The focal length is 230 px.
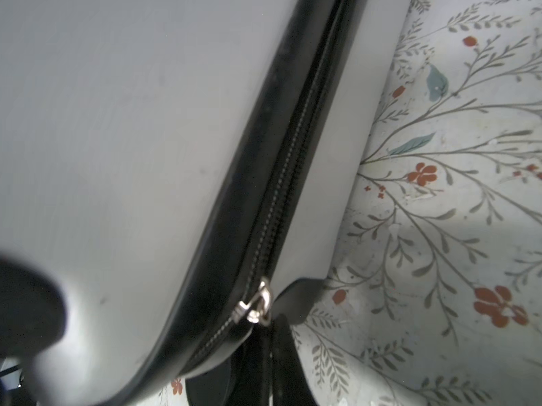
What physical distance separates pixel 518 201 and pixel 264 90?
14.6cm

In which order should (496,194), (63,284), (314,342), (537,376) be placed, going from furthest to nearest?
(314,342) > (496,194) > (537,376) > (63,284)

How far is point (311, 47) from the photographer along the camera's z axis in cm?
7.5

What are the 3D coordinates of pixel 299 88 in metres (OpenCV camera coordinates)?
(0.009, -0.036, 0.075)

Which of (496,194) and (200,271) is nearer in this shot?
(200,271)

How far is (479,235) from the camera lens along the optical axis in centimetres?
12.4

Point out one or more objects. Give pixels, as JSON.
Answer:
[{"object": "silver zip slider", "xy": [258, 305]}]

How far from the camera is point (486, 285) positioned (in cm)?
11.7

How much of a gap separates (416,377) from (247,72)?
0.16 metres

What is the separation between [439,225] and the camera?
136 millimetres

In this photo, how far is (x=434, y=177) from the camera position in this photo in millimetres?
145

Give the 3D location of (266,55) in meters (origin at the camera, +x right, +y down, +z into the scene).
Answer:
(-0.001, -0.041, 0.066)

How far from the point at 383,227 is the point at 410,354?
0.07 m

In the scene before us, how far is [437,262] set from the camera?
0.432 feet

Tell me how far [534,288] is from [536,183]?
1.96 inches

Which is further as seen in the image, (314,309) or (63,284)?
(314,309)

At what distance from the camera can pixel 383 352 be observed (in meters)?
0.13

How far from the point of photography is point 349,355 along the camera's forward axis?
5.65 inches
